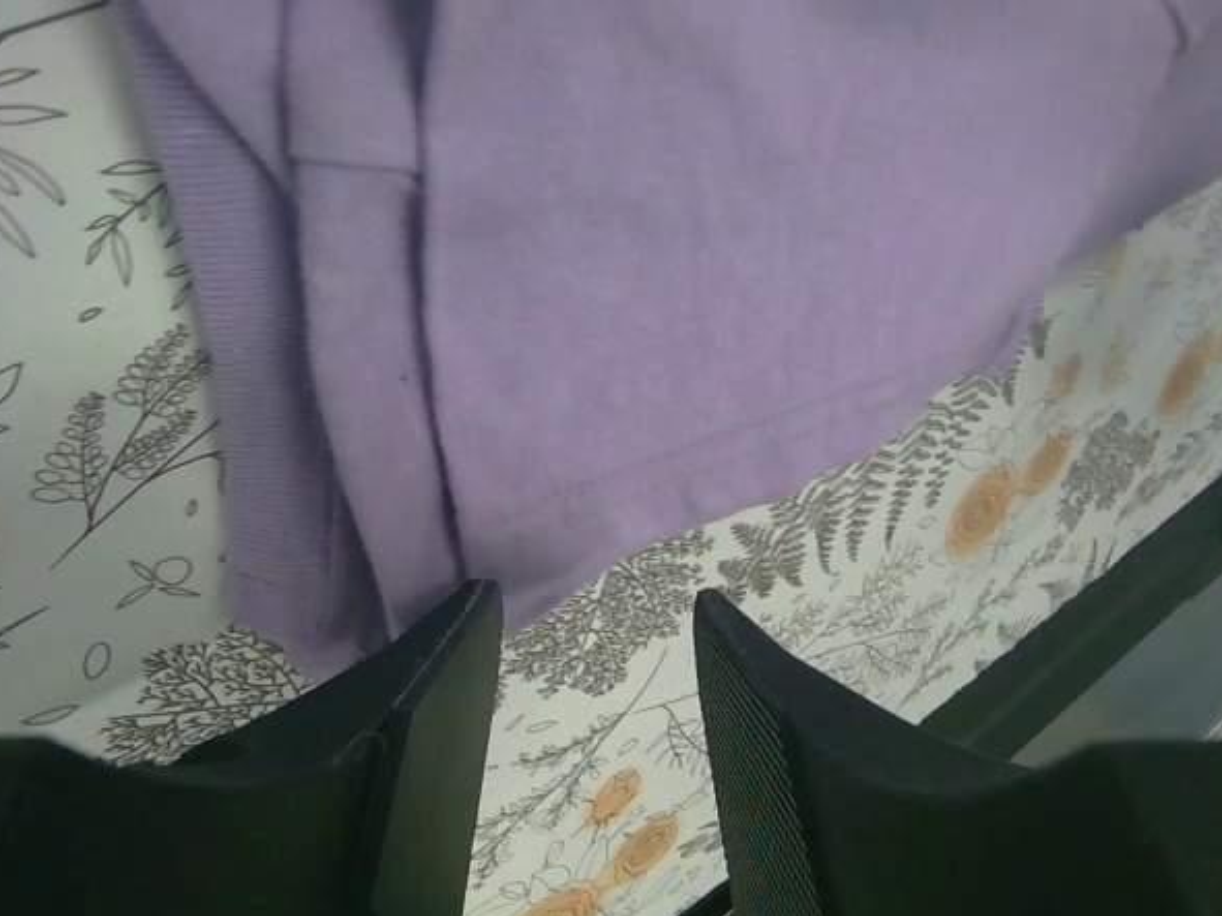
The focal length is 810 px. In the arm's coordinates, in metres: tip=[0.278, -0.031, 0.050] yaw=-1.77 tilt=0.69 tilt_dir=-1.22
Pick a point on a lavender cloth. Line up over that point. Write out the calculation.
Lavender cloth: at (730, 226)
Spot straight below the gripper: (550, 565)
Gap right in the image ≈ 0.042 m
Gap up in the image ≈ 0.059 m
Image right, in the arm's axes = (cos(yaw), sin(yaw)) = (cos(-1.77), sin(-1.77)) = (-0.198, -0.980)
Image up, in the arm's axes = (-sin(yaw), cos(yaw)) = (0.980, -0.198)
Move = gap right * image right + gap up * image up = 0.042 * (-0.198, -0.980) + 0.059 * (0.980, -0.198) = (0.050, -0.053) m
New position = tip + move = (0.278, -0.031) + (0.050, -0.053) = (0.328, -0.084) m
Length of the move = sqrt(0.050^2 + (-0.053)^2) = 0.073 m
Lined up already (within 0.02 m)? 0.073 >= 0.02, so no
